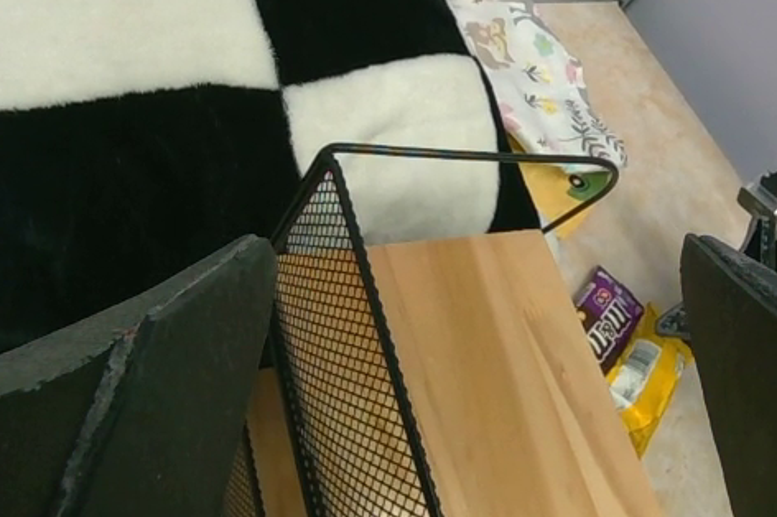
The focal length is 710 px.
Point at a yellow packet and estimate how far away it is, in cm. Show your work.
Location: (646, 374)
Edge pixels: (614, 364), (672, 394)
Size in pixels = √((672 − 614)² + (394 − 364)²) = 65 px
Actual size ≈ 5.1 cm
Distance from the camera = focal length × actual size / size in pixels = 710 × 5.1 / 65 = 55.7 cm
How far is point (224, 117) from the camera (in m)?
0.318
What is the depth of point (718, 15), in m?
0.904
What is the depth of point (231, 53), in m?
0.327
